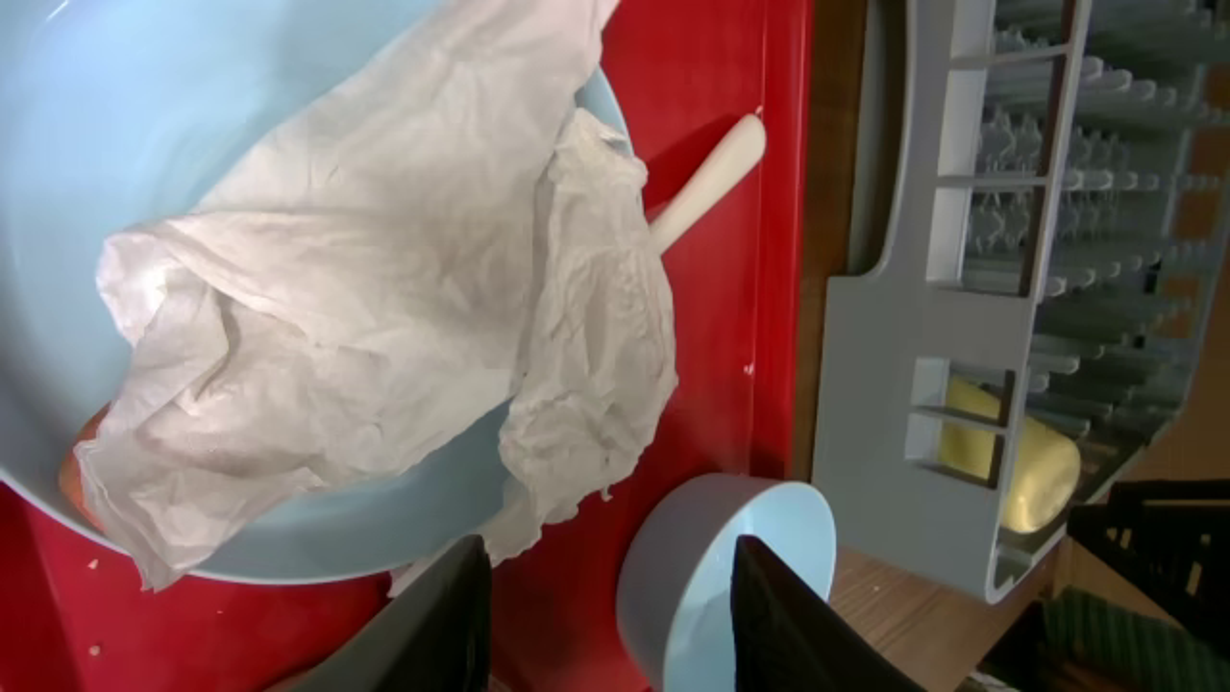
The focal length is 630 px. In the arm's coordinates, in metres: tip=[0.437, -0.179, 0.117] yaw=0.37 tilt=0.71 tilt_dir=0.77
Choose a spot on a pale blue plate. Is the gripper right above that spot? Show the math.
Pale blue plate: pixel (150, 83)
Going straight down, the gripper lands at: (412, 427)
Offset right in the image ≈ -0.044 m
Offset up in the image ≈ 0.083 m
Image right, in the arm's axes = (cos(yaw), sin(yaw)) = (cos(0.37), sin(0.37)) = (0.932, 0.362)
Image up, in the arm's axes = (-sin(yaw), cos(yaw)) = (-0.362, 0.932)
Move = offset right * image right + offset up * image up = -0.044 * (0.932, 0.362) + 0.083 * (-0.362, 0.932) = (-0.071, 0.061) m
Target = tip + move = (0.437, -0.179) + (-0.071, 0.061) = (0.366, -0.118) m
Length of the move = sqrt((-0.071)^2 + 0.061^2) = 0.094 m
Lined up (within 0.02 m)? 0.094 >= 0.02, so no
